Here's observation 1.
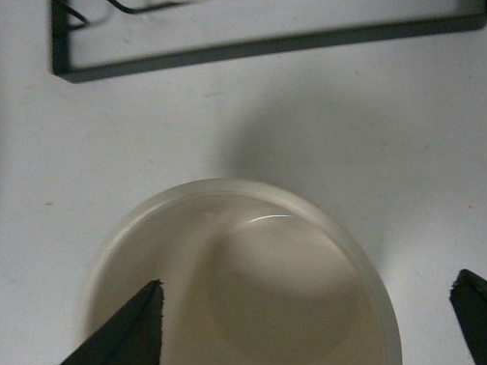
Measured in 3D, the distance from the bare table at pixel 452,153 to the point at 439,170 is 1.0 cm.
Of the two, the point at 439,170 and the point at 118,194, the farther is the point at 118,194.
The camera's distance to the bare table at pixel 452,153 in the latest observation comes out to 17.0 cm.
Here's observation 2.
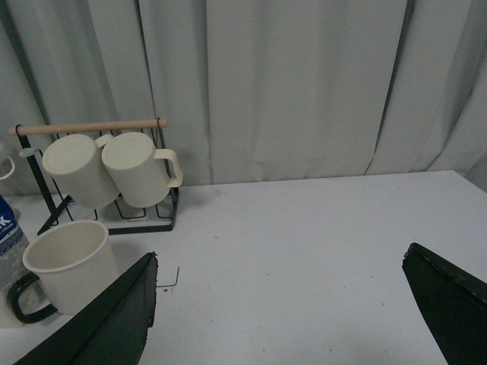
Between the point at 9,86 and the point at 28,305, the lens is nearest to the point at 28,305.
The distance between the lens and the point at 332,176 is 66.5 cm.
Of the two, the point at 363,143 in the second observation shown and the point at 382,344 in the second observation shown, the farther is the point at 363,143 in the second observation shown.
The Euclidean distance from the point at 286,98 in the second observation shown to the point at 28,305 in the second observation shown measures 48.8 cm.
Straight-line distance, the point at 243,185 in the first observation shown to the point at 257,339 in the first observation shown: 10.7 cm.
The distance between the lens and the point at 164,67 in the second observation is 49.0 cm.
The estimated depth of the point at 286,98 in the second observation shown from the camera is 53.9 cm.
